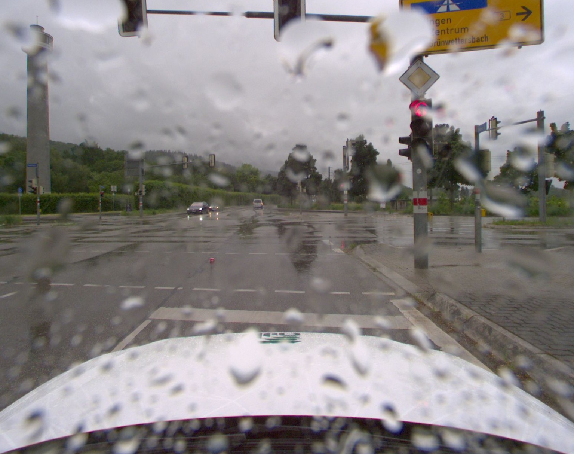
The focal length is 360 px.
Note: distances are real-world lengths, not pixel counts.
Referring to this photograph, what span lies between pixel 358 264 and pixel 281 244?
4029 millimetres

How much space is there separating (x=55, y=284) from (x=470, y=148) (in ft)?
134

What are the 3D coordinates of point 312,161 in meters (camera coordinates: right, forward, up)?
(3.56, 52.95, 9.63)

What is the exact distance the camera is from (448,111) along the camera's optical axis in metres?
7.57

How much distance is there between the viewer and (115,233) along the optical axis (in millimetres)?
16602

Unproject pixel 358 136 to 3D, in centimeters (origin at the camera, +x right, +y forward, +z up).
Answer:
(876, 4537, 1125)

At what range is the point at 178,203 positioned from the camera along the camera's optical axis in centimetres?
5236

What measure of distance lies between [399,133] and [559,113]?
3158 mm

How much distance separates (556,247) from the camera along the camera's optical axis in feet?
35.2

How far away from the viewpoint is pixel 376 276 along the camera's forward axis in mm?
7016

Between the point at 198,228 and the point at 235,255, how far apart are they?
32.5 ft

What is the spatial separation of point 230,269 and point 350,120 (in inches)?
164

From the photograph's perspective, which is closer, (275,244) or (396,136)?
(396,136)

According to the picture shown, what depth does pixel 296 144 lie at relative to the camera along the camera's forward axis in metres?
53.8

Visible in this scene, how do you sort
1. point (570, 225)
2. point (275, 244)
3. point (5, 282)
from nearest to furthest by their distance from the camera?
1. point (5, 282)
2. point (275, 244)
3. point (570, 225)

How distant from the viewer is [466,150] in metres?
38.6

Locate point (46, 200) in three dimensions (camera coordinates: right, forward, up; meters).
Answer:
(-30.44, 43.89, 3.30)

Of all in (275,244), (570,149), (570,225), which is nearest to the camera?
(275,244)

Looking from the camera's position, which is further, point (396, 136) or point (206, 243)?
point (206, 243)

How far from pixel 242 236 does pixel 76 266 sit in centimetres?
702

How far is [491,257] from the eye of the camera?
914 cm

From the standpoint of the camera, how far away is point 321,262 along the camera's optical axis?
863 centimetres

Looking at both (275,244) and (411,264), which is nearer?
(411,264)
